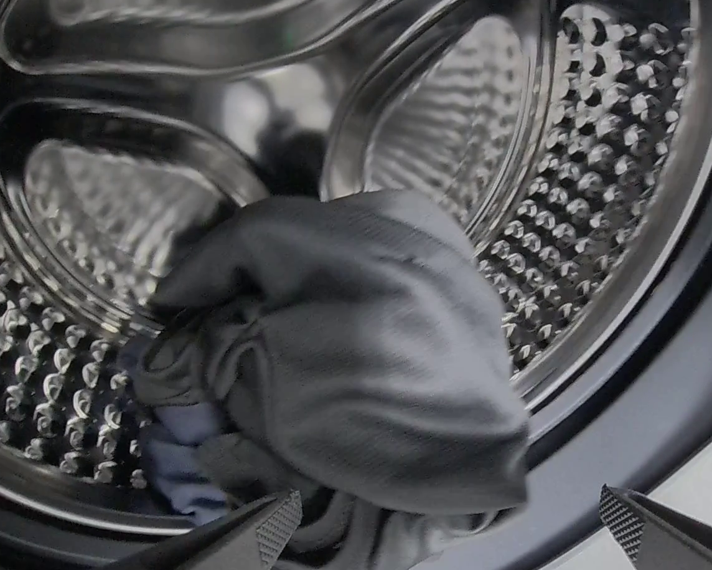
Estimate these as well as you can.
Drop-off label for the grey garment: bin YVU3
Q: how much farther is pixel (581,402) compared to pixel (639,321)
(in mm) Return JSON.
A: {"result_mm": 21}
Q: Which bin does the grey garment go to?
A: Bin YVU3
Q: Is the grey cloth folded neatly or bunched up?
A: It's bunched up in a loose, crumpled heap.
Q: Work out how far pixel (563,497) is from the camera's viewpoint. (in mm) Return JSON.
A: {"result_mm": 123}
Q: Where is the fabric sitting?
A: It's inside the shiny metal drum of what looks like a front-loading washer or dryer.
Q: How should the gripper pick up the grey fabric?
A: Pinch a raised fold and lift slowly so it doesn't snag or drag other pieces out.
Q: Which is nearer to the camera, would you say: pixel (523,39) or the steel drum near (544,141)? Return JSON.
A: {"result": "pixel (523,39)"}
